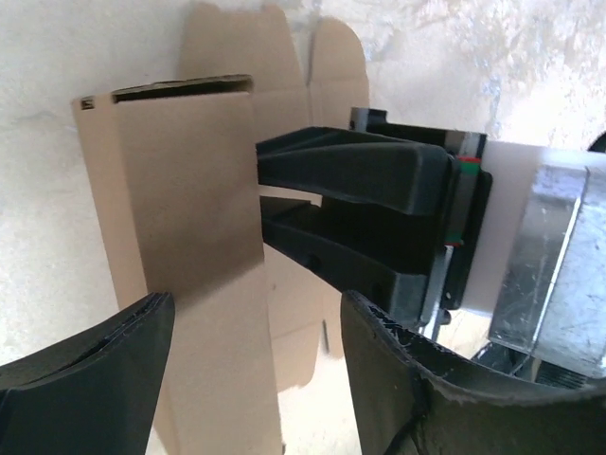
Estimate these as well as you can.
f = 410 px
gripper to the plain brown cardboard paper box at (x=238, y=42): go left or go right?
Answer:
left
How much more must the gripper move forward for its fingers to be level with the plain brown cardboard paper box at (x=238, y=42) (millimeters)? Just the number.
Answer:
158
